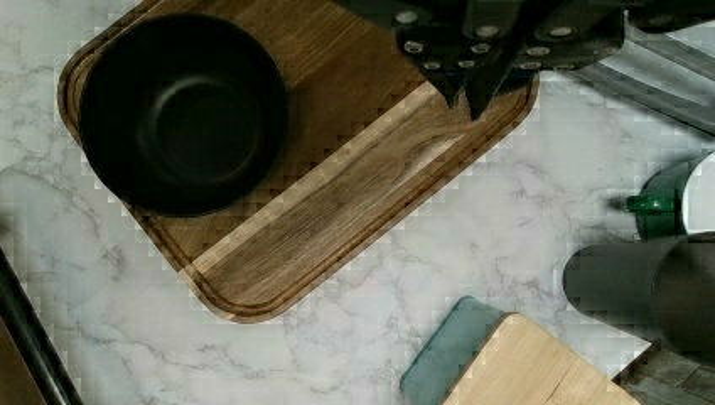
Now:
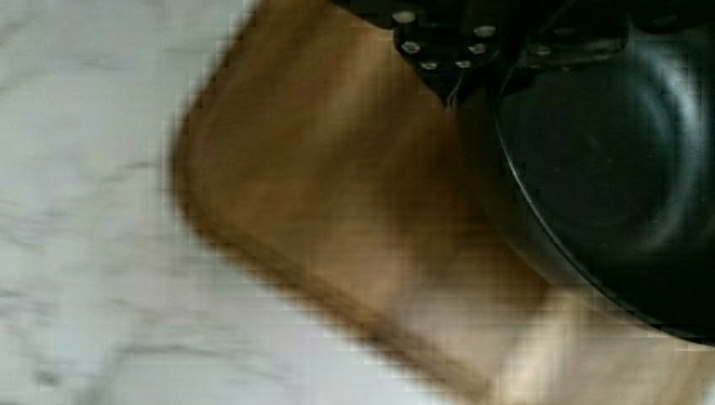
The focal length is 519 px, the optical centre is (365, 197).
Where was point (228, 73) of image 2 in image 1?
[114, 38]
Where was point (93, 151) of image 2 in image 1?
[29, 51]
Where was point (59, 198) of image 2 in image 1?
[1, 71]
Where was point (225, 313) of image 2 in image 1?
[66, 168]
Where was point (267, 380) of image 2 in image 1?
[75, 211]
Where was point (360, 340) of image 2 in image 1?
[127, 207]
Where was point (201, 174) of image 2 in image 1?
[78, 89]
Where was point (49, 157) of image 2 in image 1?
[4, 46]
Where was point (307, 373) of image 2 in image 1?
[98, 216]
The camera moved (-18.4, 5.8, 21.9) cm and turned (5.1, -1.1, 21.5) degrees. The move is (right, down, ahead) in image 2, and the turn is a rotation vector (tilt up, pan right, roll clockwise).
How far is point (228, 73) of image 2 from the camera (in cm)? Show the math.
Match in image 1: (114, 38)
Lens distortion: small
Without the rotation = (114, 38) rotated by (-5.1, 1.1, -21.5) degrees = (98, 185)
Disparity in x = 98 - 228 = -130 px
Pixels from centre = 98 - 365 = -267 px
Depth = (focal length × move right - pixels from centre × move ahead) / disparity = (519 × (-18.4) - (-267) × 21.9) / (-130) = (-9549.6 - (-5847.3)) / (-130) = -3702.3 / (-130) = 28.5 cm
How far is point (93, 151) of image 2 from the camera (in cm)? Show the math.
Match in image 1: (29, 51)
Lens distortion: small
Without the rotation = (29, 51) rotated by (-5.1, 1.1, -21.5) degrees = (25, 227)
Disparity in y = 227 - 151 = 76 px
Pixels from centre = 227 - 197 = 30 px
Depth = (focal length × move down - pixels from centre × move ahead) / disparity = (519 × 5.8 - 30 × 21.9) / 76 = (3010.2 - 657) / 76 = 2353.2 / 76 = 31.0 cm
